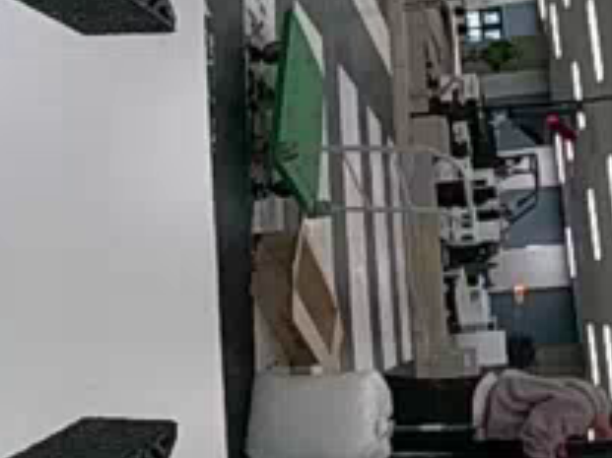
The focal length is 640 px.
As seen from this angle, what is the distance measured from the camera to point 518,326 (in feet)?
34.191

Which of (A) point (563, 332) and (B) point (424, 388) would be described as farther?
(A) point (563, 332)

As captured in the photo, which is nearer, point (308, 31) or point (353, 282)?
point (308, 31)

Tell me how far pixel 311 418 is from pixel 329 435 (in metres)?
0.096

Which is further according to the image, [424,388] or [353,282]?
[353,282]

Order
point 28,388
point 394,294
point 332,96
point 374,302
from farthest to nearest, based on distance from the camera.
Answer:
1. point 394,294
2. point 374,302
3. point 332,96
4. point 28,388

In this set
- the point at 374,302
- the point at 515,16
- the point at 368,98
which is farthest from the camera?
the point at 515,16

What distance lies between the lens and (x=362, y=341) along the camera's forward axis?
4.610 metres

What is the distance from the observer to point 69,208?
0.497 metres

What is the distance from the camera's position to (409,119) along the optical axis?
6.896 meters

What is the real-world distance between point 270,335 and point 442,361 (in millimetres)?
4378

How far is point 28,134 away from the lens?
466 mm

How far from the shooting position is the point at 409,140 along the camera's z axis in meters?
6.913

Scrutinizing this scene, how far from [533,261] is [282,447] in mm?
8675

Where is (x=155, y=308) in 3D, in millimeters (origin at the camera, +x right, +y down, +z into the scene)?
(-127, 70, 590)

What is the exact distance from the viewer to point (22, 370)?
0.439 metres

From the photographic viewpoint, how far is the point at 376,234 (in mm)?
5503

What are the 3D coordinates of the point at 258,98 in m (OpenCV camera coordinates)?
(-0.204, -0.602, 3.041)

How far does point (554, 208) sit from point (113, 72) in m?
10.455

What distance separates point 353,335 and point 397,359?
1.584 meters

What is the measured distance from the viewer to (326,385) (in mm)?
2524

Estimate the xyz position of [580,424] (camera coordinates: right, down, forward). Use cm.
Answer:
(136.4, 97.6, 301.9)

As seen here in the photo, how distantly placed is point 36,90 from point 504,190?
10411 mm
